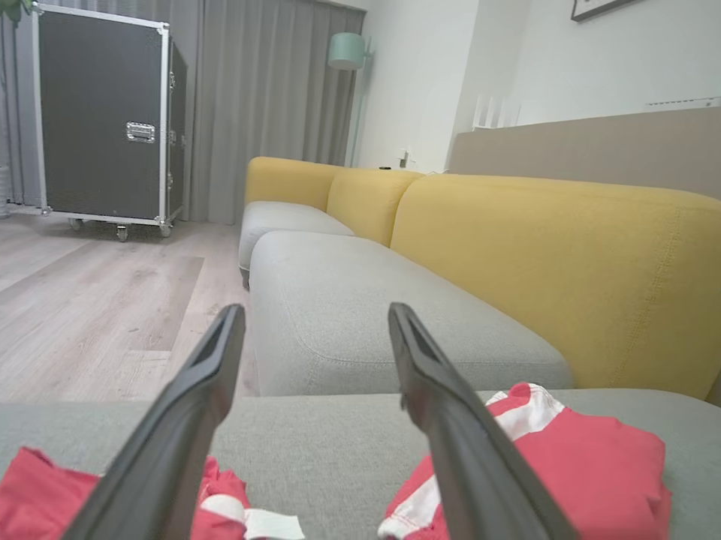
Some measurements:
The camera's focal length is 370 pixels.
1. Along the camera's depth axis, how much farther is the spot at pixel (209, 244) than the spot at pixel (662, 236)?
Around 1.79 m, I think.
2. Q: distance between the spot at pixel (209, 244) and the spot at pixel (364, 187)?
I get 1.20 m.
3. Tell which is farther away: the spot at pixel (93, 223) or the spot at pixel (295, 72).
The spot at pixel (295, 72), it's more distant.
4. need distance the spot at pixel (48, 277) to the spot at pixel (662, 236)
I get 2.07 m.
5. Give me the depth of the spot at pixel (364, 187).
The depth is 2.06 m.
